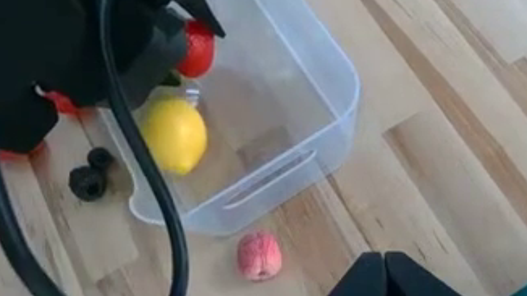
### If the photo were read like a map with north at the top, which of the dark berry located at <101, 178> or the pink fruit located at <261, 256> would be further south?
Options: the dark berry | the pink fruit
the pink fruit

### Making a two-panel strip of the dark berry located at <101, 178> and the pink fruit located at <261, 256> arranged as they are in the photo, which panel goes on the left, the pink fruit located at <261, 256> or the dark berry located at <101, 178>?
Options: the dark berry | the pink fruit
the dark berry

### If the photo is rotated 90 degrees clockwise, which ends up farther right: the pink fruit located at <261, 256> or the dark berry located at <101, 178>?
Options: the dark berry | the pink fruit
the dark berry

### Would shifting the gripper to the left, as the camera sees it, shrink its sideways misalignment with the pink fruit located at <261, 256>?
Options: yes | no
yes

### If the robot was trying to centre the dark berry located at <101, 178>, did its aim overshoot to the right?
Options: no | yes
yes

